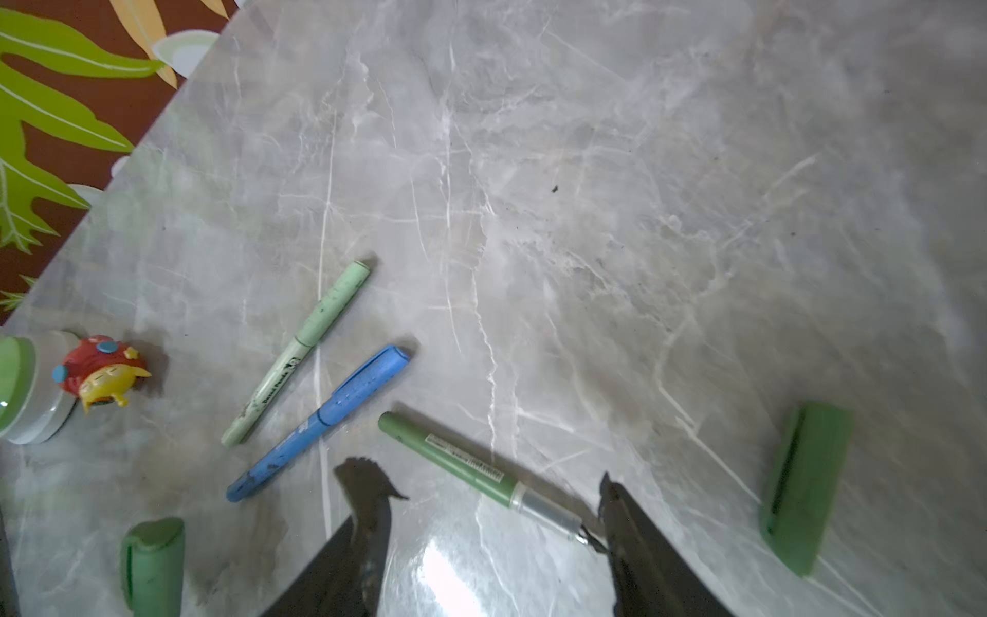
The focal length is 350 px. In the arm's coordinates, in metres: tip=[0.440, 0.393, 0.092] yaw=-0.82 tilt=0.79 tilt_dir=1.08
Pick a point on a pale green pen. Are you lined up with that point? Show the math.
Pale green pen: at (354, 275)
Where the gripper would land, going straight down: (538, 464)
Error right in the image ≈ -0.107 m
Error up in the image ≈ 0.097 m
Image right, in the arm's axes = (cos(yaw), sin(yaw)) = (cos(-0.82), sin(-0.82)) = (0.682, -0.731)
Image up, in the arm's axes = (-sin(yaw), cos(yaw)) = (0.731, 0.682)
Move = error right × image right + error up × image up = -0.107 × (0.682, -0.731) + 0.097 × (0.731, 0.682) = (-0.002, 0.144) m
Goal = tip + move = (0.440, 0.393) + (-0.002, 0.144) = (0.438, 0.537) m
Distance to move = √((-0.002)² + 0.144²) = 0.144 m
Lined up (within 0.02 m)? 0.144 ≥ 0.02, so no
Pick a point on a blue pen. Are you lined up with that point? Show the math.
Blue pen: at (385, 365)
Where the gripper would land, going straight down: (538, 464)
Error right in the image ≈ -0.080 m
Error up in the image ≈ 0.045 m
Image right, in the arm's axes = (cos(yaw), sin(yaw)) = (cos(-0.82), sin(-0.82)) = (0.682, -0.731)
Image up, in the arm's axes = (-sin(yaw), cos(yaw)) = (0.731, 0.682)
Move = error right × image right + error up × image up = -0.080 × (0.682, -0.731) + 0.045 × (0.731, 0.682) = (-0.022, 0.089) m
Goal = tip + move = (0.440, 0.393) + (-0.022, 0.089) = (0.418, 0.482) m
Distance to move = √((-0.022)² + 0.089²) = 0.092 m
Lined up (within 0.02 m)? 0.092 ≥ 0.02, so no
